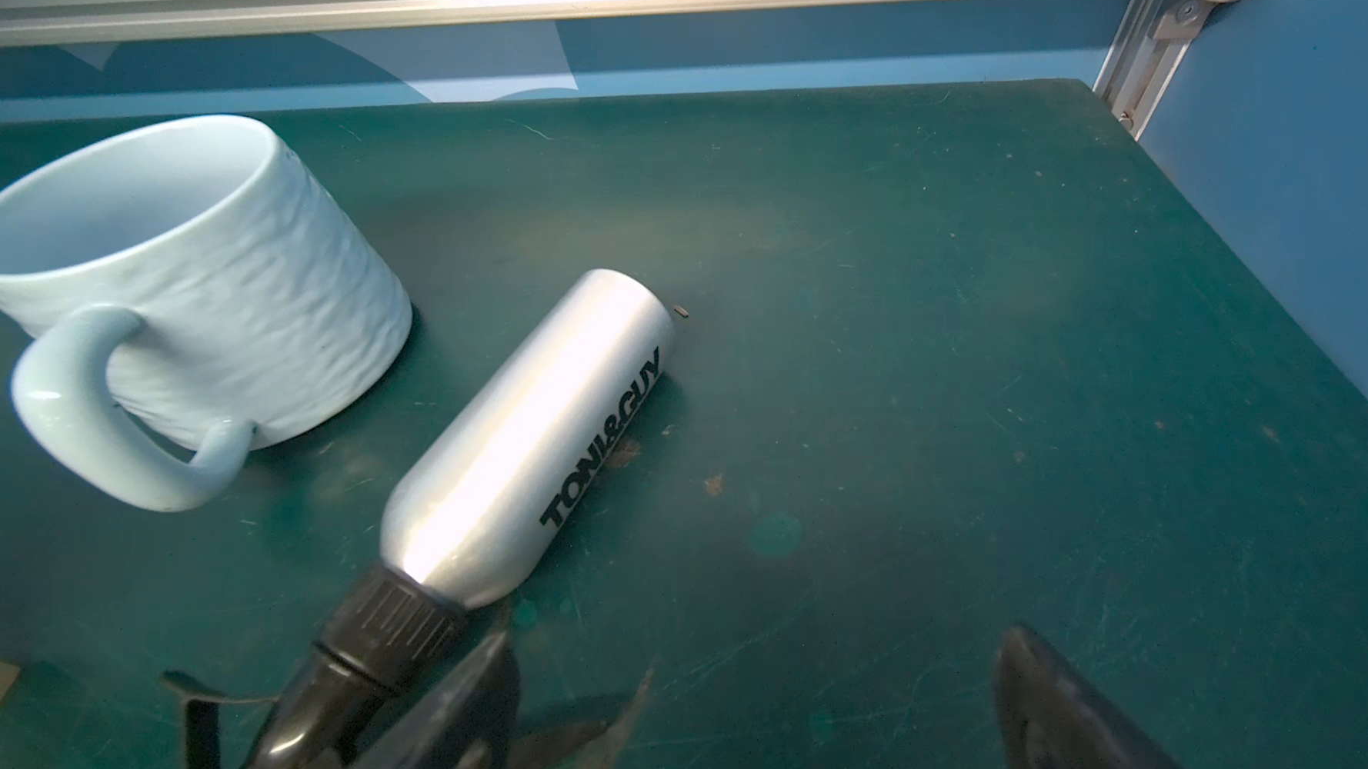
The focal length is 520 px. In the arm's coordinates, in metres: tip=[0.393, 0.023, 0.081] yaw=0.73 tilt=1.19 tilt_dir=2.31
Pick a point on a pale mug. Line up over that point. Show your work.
Pale mug: pixel (208, 302)
Spot straight below the gripper: (746, 726)
Error right in the picture ≈ -0.173 m
Error up in the picture ≈ 0.102 m
Picture right, in the arm's axes = (cos(yaw), sin(yaw)) = (cos(0.73), sin(0.73)) = (0.745, 0.667)
Picture up, in the arm's axes = (-sin(yaw), cos(yaw)) = (-0.667, 0.745)
Move = error right × picture right + error up × picture up = -0.173 × (0.745, 0.667) + 0.102 × (-0.667, 0.745) = (-0.197, -0.039) m
New position = tip + move = (0.393, 0.023) + (-0.197, -0.039) = (0.196, -0.016) m
Distance to move = √((-0.197)² + (-0.039)²) = 0.201 m
Lined up already (within 0.02 m)? 0.201 ≥ 0.02, so no
